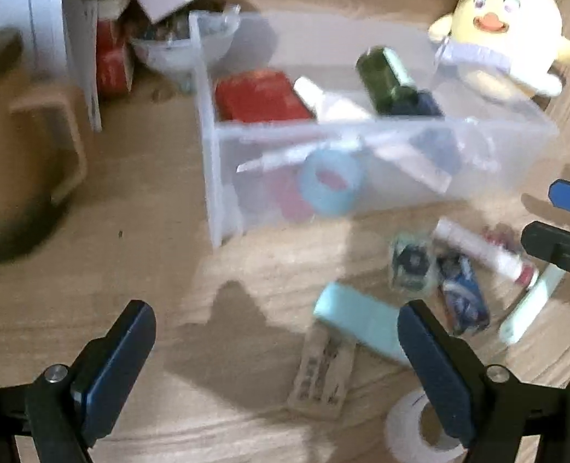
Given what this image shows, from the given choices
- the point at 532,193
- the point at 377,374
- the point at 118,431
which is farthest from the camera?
the point at 532,193

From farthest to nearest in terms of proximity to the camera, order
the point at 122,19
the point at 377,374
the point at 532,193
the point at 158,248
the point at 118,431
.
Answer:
the point at 532,193 > the point at 122,19 > the point at 158,248 > the point at 377,374 > the point at 118,431

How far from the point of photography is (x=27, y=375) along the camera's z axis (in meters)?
0.121

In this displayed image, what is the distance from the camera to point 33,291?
149mm

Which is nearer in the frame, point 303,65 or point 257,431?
point 257,431

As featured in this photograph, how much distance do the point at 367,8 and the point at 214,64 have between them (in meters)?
0.236

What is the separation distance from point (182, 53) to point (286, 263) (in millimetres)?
192

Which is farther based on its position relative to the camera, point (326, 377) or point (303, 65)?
point (303, 65)

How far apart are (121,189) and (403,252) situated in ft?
0.585

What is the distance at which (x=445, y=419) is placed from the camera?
0.225 ft

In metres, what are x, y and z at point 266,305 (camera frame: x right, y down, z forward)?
(-0.009, 0.037, 0.166)

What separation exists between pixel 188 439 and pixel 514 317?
183mm

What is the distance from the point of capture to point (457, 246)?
195 millimetres

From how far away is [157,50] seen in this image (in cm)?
23.4

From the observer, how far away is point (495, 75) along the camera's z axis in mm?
238

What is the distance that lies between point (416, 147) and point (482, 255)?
0.085m

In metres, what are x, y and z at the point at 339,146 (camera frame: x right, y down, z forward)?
(0.025, -0.039, 0.148)

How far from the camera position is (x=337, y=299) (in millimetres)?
159

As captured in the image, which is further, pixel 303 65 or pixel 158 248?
pixel 303 65

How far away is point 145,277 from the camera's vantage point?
0.546 ft

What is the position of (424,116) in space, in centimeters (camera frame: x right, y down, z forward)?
(11.9, -9.6, 25.6)

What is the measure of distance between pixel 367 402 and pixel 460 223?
14.2 centimetres

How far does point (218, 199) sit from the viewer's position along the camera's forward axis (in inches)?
6.05
